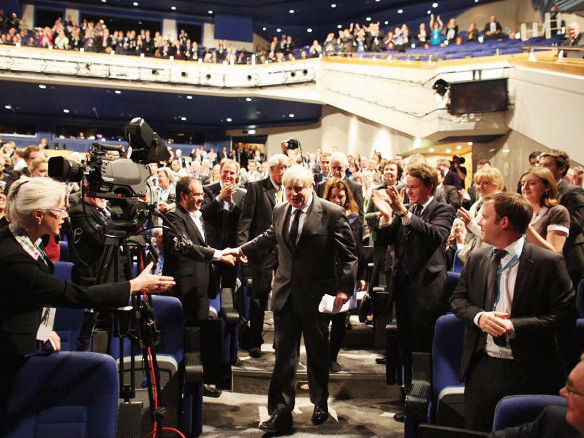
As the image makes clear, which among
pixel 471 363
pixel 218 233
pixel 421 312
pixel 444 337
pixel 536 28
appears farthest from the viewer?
pixel 536 28

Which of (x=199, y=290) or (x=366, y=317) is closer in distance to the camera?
(x=199, y=290)

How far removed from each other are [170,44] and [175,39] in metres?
1.13

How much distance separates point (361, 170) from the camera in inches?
357

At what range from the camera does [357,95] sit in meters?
15.8

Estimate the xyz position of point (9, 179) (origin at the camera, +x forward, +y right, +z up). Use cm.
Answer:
(504, -252, 35)

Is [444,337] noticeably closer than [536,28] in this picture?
Yes

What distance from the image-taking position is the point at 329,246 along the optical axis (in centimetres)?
319

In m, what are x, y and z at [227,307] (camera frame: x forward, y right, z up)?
(3.85, -0.44, -0.60)

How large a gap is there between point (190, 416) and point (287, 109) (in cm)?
1678

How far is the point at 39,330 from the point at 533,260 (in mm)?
1765

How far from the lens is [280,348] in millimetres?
3152

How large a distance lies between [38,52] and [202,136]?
6.65 metres

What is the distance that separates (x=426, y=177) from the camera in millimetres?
3123

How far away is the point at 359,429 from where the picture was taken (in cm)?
322

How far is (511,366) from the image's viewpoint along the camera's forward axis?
2.04 metres

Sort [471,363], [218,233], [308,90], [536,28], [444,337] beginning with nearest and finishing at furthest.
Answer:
[471,363] → [444,337] → [218,233] → [536,28] → [308,90]

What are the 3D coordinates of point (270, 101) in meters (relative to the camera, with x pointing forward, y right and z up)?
(18.28, -0.71, 3.80)

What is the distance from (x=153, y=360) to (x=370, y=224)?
7.44ft

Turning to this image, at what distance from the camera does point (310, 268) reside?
314 cm

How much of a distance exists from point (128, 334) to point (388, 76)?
13237 millimetres

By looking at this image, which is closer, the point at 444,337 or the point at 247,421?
the point at 444,337

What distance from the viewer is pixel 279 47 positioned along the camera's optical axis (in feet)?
64.0
